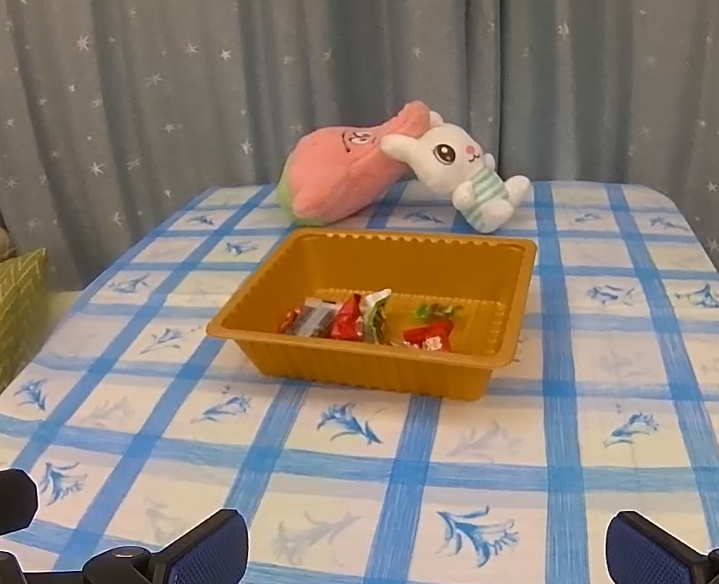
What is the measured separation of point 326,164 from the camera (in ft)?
2.689

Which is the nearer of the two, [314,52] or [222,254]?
[222,254]

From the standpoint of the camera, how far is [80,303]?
755mm

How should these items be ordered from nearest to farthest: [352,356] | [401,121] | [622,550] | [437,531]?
1. [622,550]
2. [437,531]
3. [352,356]
4. [401,121]

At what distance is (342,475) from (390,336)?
0.186m

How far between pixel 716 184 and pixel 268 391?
0.855 m

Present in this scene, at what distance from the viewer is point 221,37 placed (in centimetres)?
100.7

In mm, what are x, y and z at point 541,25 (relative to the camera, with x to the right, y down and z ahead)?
(275, -432, 886)

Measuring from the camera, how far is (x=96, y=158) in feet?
3.778

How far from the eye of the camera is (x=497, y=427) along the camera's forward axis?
1.566 ft

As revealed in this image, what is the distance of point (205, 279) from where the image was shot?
2.535 feet

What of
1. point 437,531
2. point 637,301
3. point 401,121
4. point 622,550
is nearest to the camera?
point 622,550

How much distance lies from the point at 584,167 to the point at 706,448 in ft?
2.145

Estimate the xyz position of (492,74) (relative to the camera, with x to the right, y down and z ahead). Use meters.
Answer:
(0.206, -0.358, 0.938)

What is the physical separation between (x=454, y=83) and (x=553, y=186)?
0.755 feet

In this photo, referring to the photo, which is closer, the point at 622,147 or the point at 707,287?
the point at 707,287

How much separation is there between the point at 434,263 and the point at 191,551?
22.28 inches

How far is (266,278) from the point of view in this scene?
2.038ft

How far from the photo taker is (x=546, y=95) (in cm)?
93.0

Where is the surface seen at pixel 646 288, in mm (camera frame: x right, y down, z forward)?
(321, -10, 641)

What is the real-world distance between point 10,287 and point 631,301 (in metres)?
1.067

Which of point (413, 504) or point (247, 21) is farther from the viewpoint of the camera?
point (247, 21)

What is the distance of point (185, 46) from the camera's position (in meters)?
1.028
